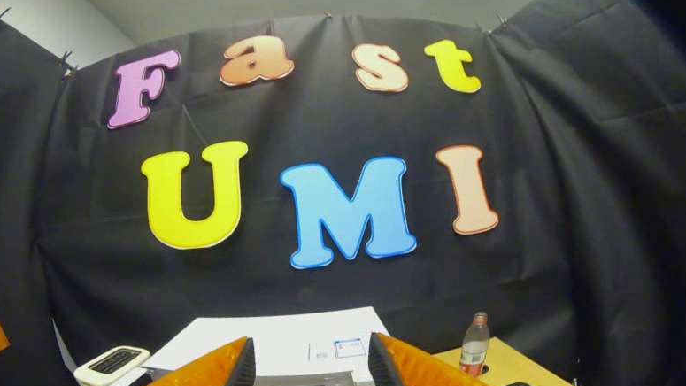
With pixel x=114, y=212 set to zero depth, pixel x=467, y=65 sits at three hundred two millimetres.
The extra depth of pixel x=381, y=15 over pixel x=214, y=320 is four hundred fifteen millimetres.
From pixel x=281, y=252 to pixel x=467, y=65 it is one thousand eleven millimetres.
The depth of pixel x=424, y=124 is eight hundred forty millimetres.
Pixel x=458, y=222 is at a depth of seven hundred eighty-four millimetres.
